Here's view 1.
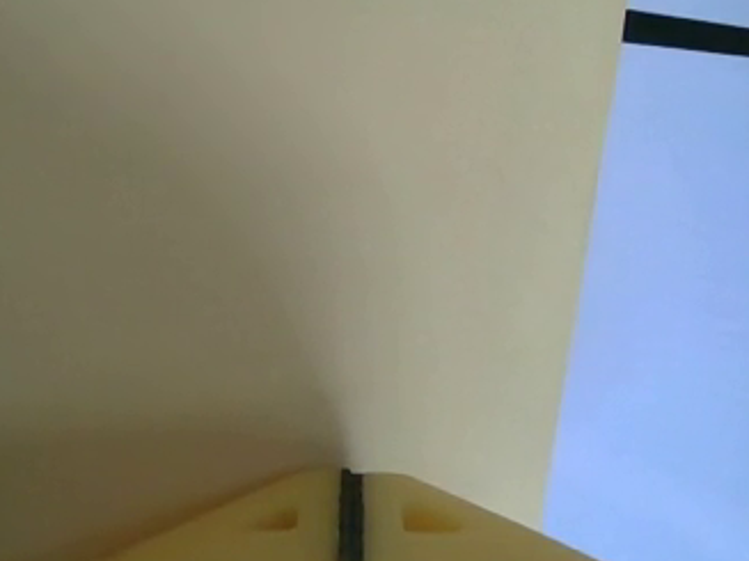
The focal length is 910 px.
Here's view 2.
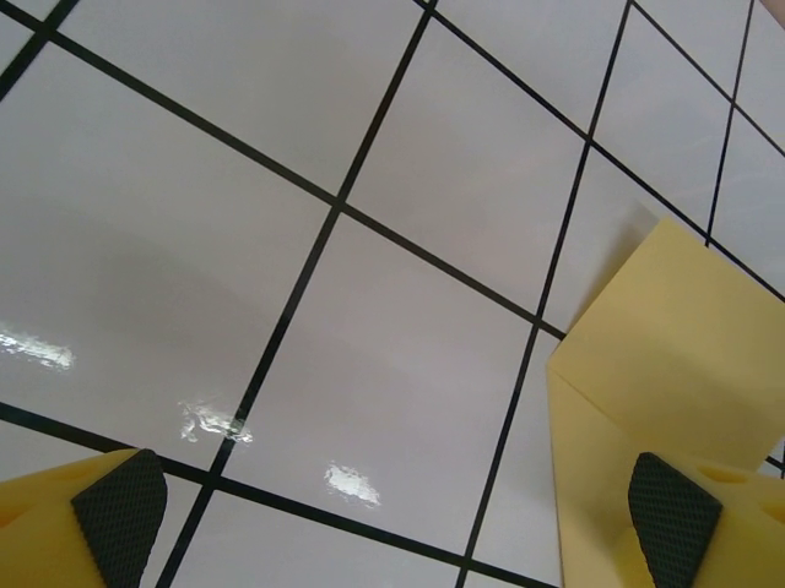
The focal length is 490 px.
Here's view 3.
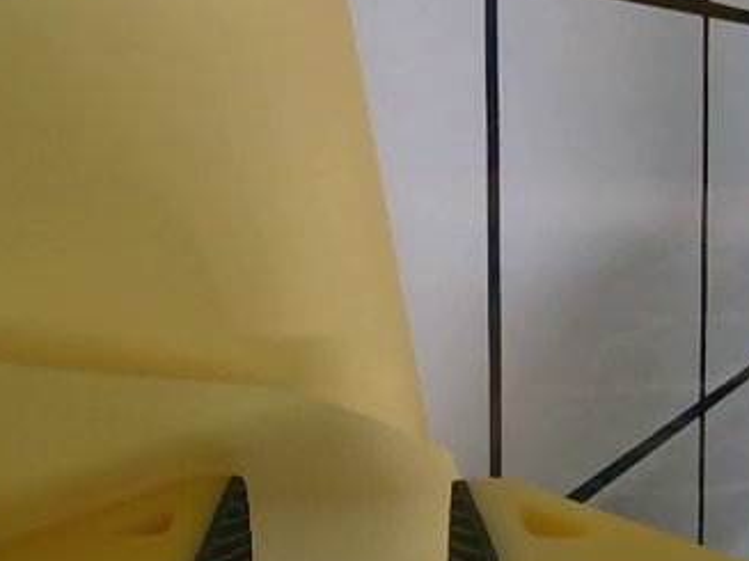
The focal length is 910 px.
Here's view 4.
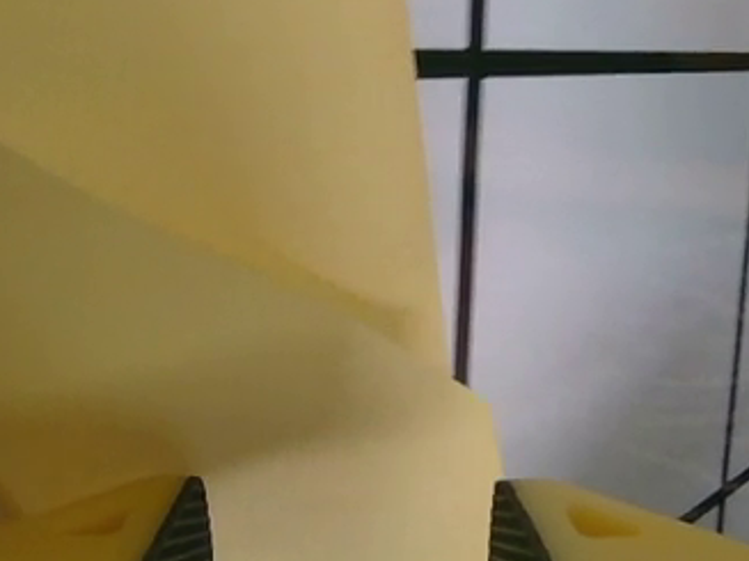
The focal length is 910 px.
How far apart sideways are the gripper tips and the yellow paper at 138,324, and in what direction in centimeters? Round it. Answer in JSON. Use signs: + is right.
{"right_cm": -2}
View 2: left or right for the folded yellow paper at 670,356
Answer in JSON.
{"estimate": "right"}
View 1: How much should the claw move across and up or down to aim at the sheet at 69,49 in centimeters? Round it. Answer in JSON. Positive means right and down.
{"right_cm": -2, "down_cm": -5}
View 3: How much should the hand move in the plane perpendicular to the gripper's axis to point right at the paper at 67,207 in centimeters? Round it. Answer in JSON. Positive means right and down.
{"right_cm": -3, "down_cm": -3}
